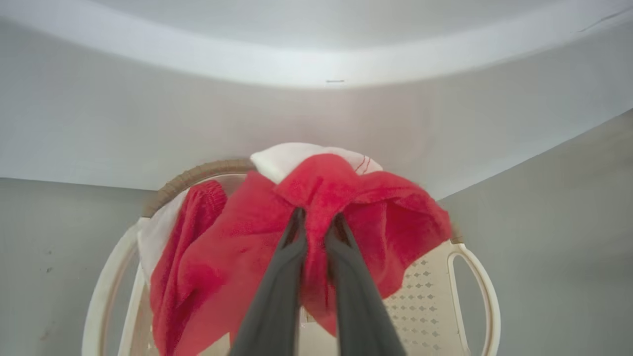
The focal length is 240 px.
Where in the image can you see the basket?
[425, 296]

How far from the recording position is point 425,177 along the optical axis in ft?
1.052

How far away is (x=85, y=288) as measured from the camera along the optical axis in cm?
18.1

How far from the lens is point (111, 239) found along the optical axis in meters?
0.210
